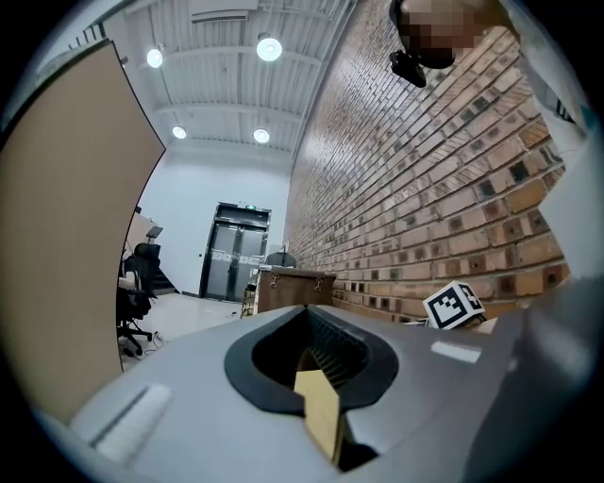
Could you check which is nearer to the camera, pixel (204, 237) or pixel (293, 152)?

pixel (204, 237)

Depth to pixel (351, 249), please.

approx. 2.7 feet

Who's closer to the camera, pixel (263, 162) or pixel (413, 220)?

pixel (413, 220)

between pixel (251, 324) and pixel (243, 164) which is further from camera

pixel (243, 164)

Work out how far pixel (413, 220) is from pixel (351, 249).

approx. 1.4 feet

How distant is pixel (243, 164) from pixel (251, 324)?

approx. 19.4 feet

